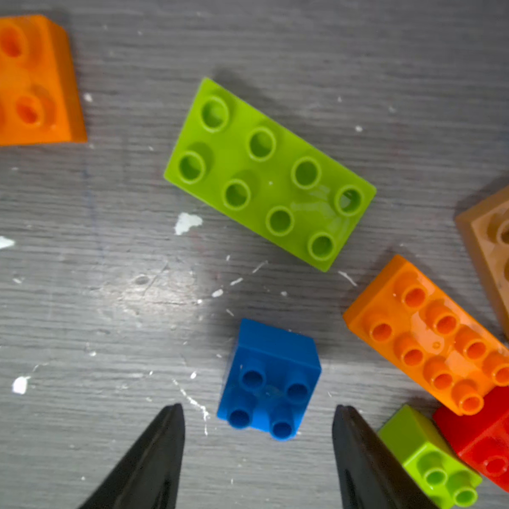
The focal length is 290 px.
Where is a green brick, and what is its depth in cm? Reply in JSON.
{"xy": [241, 163], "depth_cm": 8.9}
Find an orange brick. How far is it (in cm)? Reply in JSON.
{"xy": [404, 317], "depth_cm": 10.4}
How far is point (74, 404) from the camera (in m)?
0.129
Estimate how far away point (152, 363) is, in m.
0.122
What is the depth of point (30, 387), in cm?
12.7
